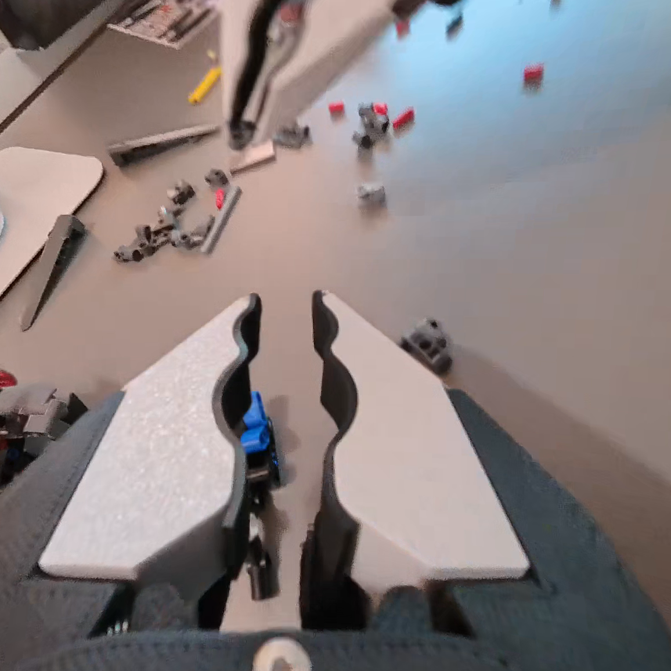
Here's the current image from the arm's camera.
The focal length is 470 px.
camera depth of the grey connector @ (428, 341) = 20.5cm
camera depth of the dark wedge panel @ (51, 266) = 29.0cm
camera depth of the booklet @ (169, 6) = 49.0cm
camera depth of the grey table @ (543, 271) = 21.9cm
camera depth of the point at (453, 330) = 21.3cm
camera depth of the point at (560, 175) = 24.6cm
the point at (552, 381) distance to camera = 19.2cm
